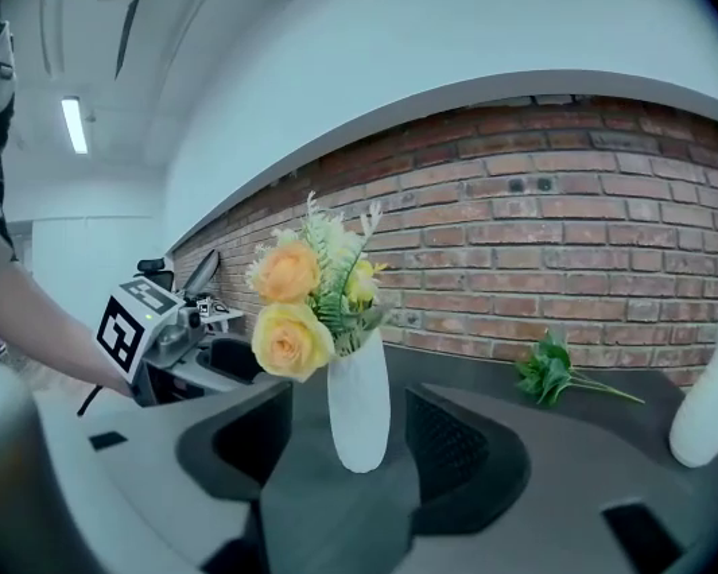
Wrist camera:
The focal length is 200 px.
The estimated depth of the surface at x=501, y=154 from the camera is forty-one centimetres.
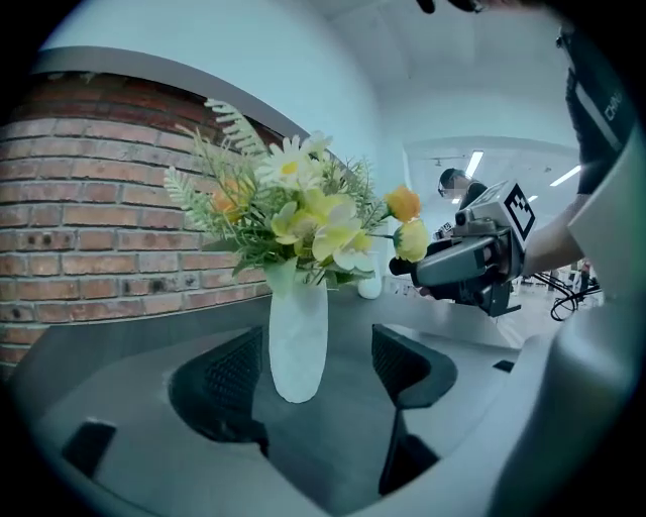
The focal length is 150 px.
The estimated depth of the surface at x=375, y=120 from the camera is one hundred twenty-one centimetres.
